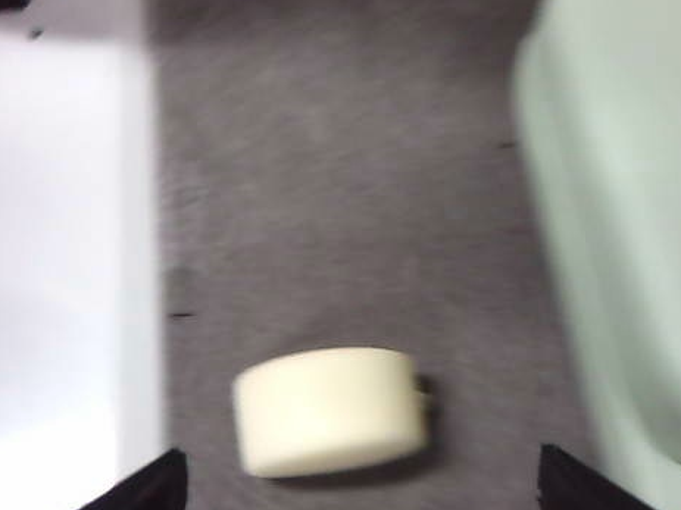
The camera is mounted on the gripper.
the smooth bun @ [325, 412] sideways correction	Left by 1.2 cm.
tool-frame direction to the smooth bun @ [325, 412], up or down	Down.
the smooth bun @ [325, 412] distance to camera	20.7 cm.
